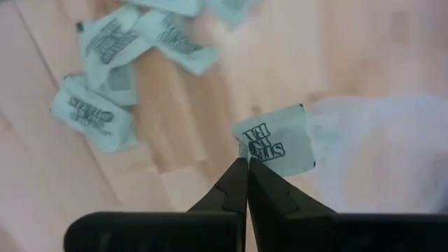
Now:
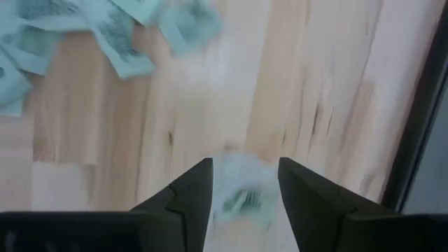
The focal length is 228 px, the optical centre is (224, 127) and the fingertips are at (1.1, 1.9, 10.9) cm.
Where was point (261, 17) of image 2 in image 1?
out of view
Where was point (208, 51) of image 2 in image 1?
[260, 11]
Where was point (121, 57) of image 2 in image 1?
[189, 57]
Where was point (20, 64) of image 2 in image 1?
[119, 102]
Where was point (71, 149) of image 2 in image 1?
[182, 155]
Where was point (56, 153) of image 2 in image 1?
[173, 162]
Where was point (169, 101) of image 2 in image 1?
[243, 77]
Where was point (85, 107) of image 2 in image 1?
[178, 115]
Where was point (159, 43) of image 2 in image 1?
[214, 25]
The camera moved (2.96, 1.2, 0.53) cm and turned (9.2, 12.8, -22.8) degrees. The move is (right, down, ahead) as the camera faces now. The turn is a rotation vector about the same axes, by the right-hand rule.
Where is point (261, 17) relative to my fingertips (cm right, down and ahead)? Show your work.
In image 1: out of view, so can't triangulate
Depth: about 20.6 cm
Right of the camera: about 3.3 cm
Down from the camera: about -10.1 cm
Offset = (right, down, depth) - fingertips = (3.3, -10.1, 20.6) - (1.1, 1.9, 10.9) = (2.2, -12.0, 9.7) cm
If I closed now, would that point be between the fingertips? no
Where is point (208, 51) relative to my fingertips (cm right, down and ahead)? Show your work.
In image 1: (260, 11)
Lens distortion: small
With the camera's turn undone = (260, 11) rotated by (-9.2, -12.8, 22.8) degrees = (241, 67)
Parallax in x = 241 - 208 = 33 px
Pixels from centre = 241 - 224 = 17 px
Depth = (focal length * move right - pixels from centre * move ahead) / parallax = (228 * 2.96 - 17 * 0.53) / 33 = (674.88 - 9.01) / 33 = 665.87 / 33 = 20.2 cm
Right of the camera = (x - centre x) * depth / focal length = (208 - 224) * 20.2 / 228 = -1.4 cm
Down from the camera = (y - centre y) * depth / focal length = (51 - 127) * 20.2 / 228 = -6.7 cm
Offset = (right, down, depth) - fingertips = (-1.4, -6.7, 20.2) - (1.1, 1.9, 10.9) = (-2.5, -8.6, 9.3) cm
If I closed now, would that point be between the fingertips? no
